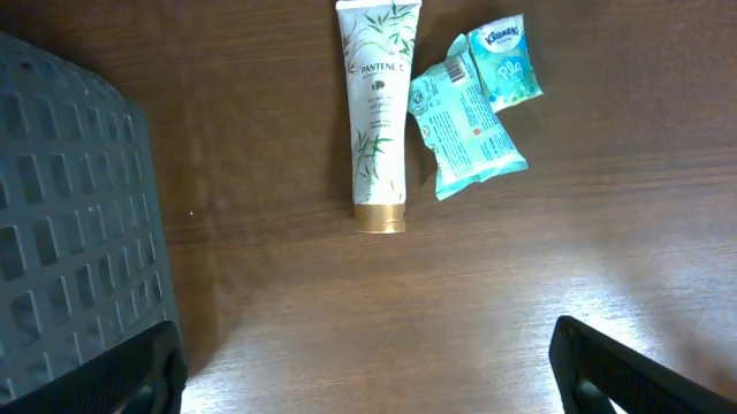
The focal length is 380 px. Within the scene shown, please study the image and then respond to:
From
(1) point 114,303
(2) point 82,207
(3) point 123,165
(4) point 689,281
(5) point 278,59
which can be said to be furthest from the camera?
(4) point 689,281

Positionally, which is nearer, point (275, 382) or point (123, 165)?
point (123, 165)

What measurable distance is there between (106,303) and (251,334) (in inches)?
6.44

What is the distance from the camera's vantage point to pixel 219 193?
0.374 meters

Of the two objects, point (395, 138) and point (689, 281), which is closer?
point (395, 138)

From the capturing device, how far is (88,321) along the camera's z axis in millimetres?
239

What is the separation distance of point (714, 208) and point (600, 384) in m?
0.432

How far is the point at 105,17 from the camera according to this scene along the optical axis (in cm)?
34.7

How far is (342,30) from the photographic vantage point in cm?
34.0

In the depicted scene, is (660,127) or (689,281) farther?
(689,281)

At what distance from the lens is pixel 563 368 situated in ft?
0.296

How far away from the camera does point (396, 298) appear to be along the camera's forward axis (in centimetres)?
39.2

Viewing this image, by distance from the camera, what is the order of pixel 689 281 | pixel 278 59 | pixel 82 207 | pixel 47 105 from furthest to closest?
pixel 689 281
pixel 278 59
pixel 82 207
pixel 47 105

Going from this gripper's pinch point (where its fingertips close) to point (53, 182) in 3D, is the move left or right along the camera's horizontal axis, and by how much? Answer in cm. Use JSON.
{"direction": "left", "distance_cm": 18.8}

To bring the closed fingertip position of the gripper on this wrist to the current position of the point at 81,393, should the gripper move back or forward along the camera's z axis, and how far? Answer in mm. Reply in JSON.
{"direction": "back", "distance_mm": 32}

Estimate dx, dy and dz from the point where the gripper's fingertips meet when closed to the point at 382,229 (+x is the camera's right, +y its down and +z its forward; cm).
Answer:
(1.3, -1.5, 23.3)

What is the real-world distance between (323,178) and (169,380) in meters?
0.291

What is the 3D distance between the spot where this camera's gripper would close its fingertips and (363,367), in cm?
33.9

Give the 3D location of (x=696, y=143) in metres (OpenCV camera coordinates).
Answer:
(0.326, -0.064, 0.369)

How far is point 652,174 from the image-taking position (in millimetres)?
373

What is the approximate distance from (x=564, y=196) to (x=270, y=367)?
0.358 metres

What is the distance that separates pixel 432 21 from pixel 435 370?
358mm

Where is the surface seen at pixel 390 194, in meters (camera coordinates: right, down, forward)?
(0.018, -0.011, 0.323)

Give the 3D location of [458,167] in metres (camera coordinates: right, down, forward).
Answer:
(0.079, -0.036, 0.333)

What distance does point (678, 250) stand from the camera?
38.6 centimetres

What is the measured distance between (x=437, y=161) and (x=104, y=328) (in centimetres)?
28.5

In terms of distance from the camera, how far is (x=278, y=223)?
379 millimetres
